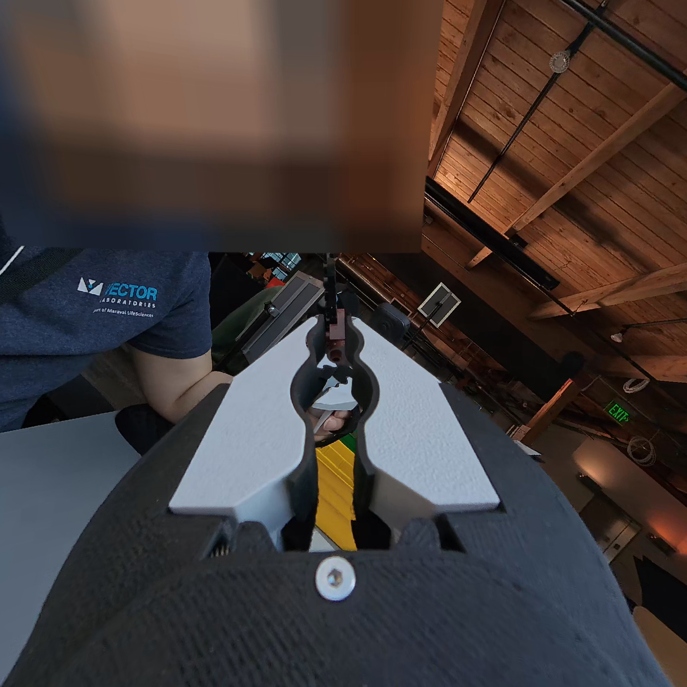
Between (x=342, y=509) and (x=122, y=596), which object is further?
(x=342, y=509)

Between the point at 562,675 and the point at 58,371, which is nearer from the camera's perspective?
the point at 562,675

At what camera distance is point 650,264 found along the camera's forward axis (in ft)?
10.466

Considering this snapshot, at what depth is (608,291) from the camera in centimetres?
364.4

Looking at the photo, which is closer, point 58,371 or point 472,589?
point 472,589

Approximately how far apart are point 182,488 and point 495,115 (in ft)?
12.888

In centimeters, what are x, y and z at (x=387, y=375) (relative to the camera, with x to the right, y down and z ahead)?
(1.3, 1.0, 9.8)

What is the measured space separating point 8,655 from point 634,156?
3671 mm

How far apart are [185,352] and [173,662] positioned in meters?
0.506

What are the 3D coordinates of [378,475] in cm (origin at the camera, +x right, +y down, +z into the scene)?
(0.7, 2.8, 7.0)

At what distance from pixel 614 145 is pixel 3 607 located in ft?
10.745

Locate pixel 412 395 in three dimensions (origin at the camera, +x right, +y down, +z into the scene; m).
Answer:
(0.019, 0.014, 0.090)

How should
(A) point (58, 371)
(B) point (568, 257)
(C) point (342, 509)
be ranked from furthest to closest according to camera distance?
(B) point (568, 257)
(C) point (342, 509)
(A) point (58, 371)

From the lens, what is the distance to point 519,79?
2.648 metres

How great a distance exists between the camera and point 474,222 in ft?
12.912

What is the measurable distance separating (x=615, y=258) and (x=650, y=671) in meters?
4.456

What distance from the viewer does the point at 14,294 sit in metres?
0.269

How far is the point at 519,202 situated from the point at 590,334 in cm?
246.8

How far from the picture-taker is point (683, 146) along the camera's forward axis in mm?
2242

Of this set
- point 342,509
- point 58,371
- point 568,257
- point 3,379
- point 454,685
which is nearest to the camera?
point 454,685

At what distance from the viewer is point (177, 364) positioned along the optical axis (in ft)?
1.650

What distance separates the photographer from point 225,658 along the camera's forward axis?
0.042 m

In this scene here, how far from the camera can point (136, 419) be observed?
472mm
